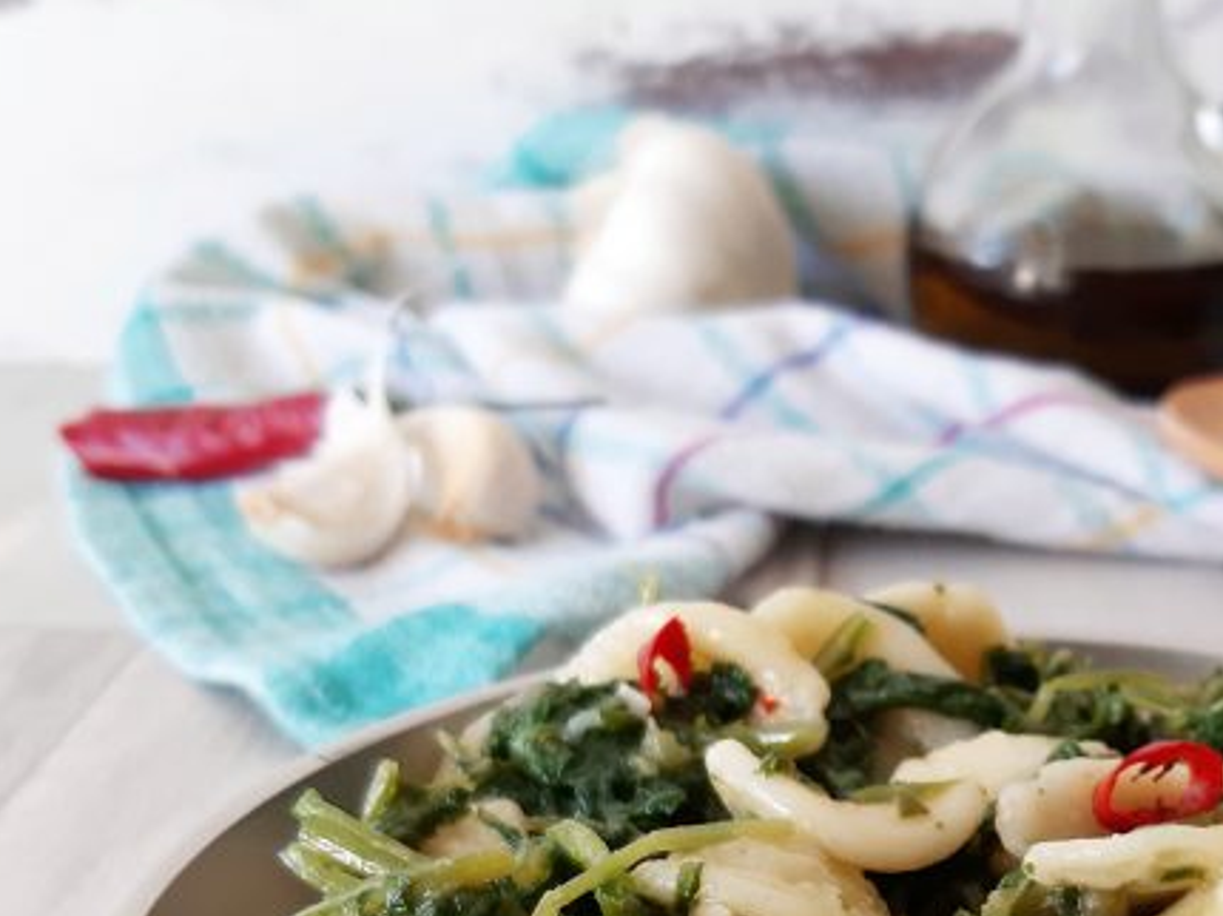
Find the true width of the white garlic at [678, 229]. Answer: Roughly 4.3 centimetres.
